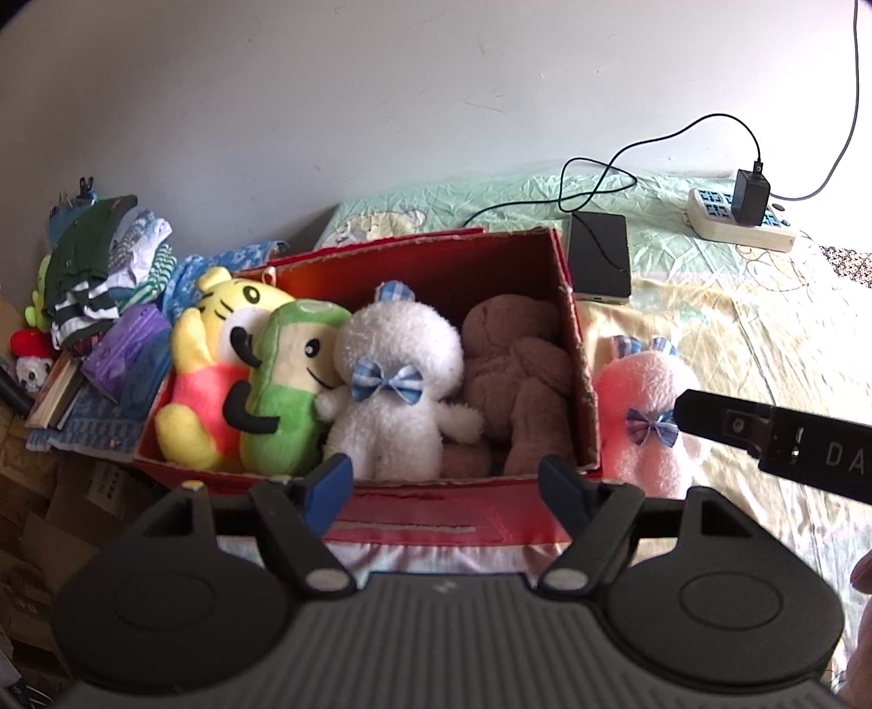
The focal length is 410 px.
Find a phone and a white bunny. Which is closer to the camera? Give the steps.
Phone: pixel (600, 257), depth ~ 43.8 cm
White bunny: pixel (398, 382), depth ~ 22.5 cm
Depths: 22.5 < 43.8
Closer to the camera: white bunny
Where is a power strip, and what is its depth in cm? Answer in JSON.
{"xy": [732, 234], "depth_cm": 42.3}
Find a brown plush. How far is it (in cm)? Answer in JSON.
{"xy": [518, 377], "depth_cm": 24.6}
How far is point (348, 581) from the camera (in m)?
0.060
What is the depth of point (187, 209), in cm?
66.4
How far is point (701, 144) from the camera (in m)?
0.503
